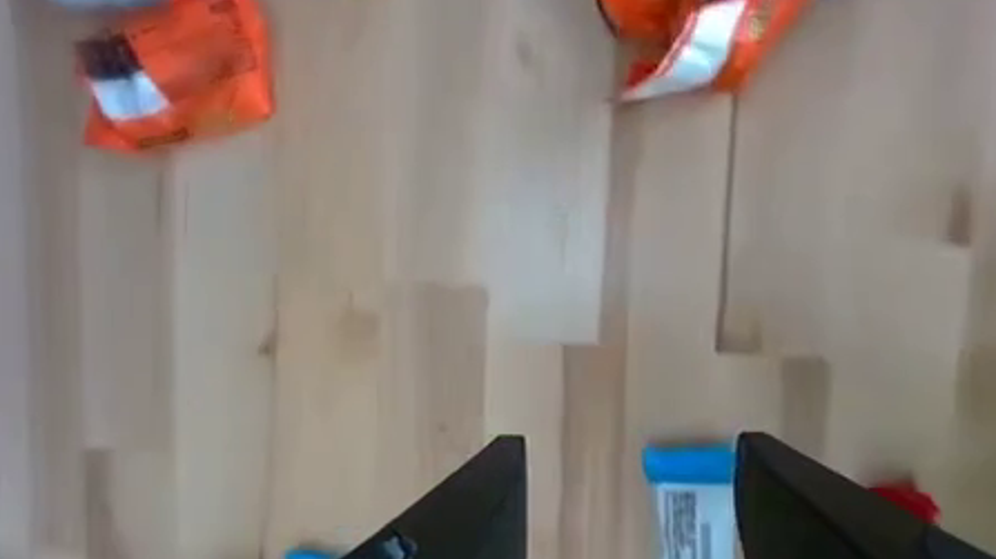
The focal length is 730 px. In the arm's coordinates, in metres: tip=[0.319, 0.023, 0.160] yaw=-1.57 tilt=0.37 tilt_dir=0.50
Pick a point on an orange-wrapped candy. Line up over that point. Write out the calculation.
Orange-wrapped candy: at (705, 7)
Spot straight below the gripper: (689, 383)
Gap right in the image ~ 0.006 m
Gap up in the image ~ 0.123 m
Image right, in the arm's axes = (cos(yaw), sin(yaw)) = (cos(-1.57), sin(-1.57)) = (0.001, -1.000)
Image up, in the arm's axes = (-sin(yaw), cos(yaw)) = (1.000, 0.001)
Move = gap right * image right + gap up * image up = 0.006 * (0.001, -1.000) + 0.123 * (1.000, 0.001) = (0.123, -0.006) m
Goal = tip + move = (0.319, 0.023) + (0.123, -0.006) = (0.442, 0.017) m
Distance to move = sqrt(0.123**2 + (-0.006)**2) = 0.123 m
Lined up already (within 0.02 m)? 0.123 >= 0.02, so no
